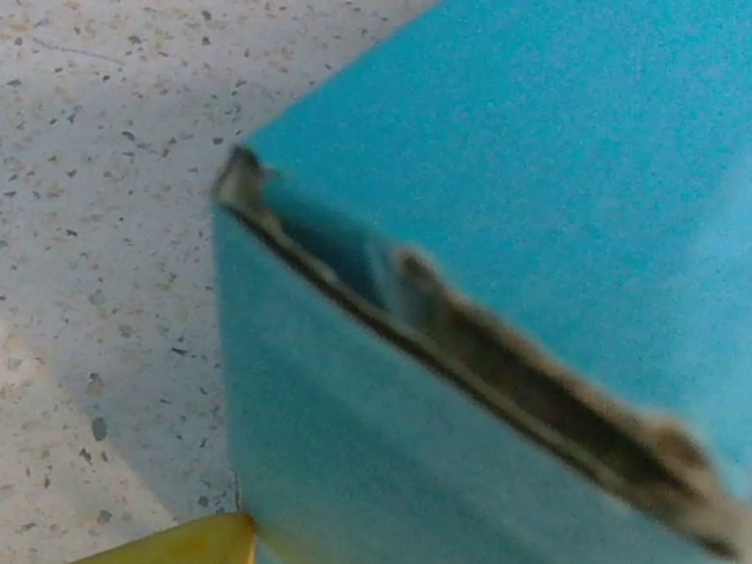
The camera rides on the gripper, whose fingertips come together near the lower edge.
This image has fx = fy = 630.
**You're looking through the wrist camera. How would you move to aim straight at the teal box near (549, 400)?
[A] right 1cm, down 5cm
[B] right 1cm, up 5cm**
[B]

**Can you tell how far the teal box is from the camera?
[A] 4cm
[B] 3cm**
[A]

